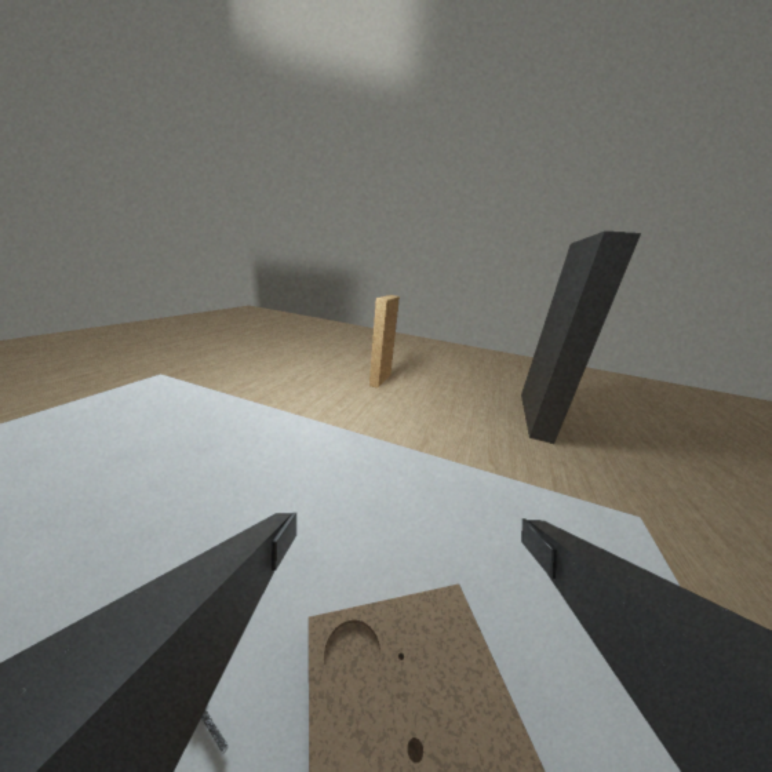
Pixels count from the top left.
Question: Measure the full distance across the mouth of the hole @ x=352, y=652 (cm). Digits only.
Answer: 4

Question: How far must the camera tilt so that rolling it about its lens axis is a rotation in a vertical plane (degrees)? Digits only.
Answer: 24

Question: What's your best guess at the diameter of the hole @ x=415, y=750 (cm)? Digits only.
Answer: 1

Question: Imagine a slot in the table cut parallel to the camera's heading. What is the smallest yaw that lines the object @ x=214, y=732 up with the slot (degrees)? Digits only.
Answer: 59

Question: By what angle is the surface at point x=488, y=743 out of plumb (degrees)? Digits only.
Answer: 90

